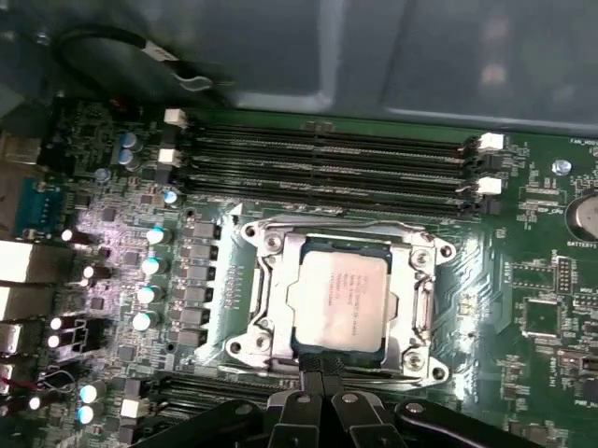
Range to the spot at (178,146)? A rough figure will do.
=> Maybe 18 centimetres.
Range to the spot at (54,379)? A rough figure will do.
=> Maybe 16 centimetres.
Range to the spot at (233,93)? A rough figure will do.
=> Maybe 19 centimetres.
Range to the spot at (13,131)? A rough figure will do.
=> Maybe 17 centimetres.
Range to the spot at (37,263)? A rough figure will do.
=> Maybe 16 centimetres.
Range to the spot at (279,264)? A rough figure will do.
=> Maybe 18 centimetres.
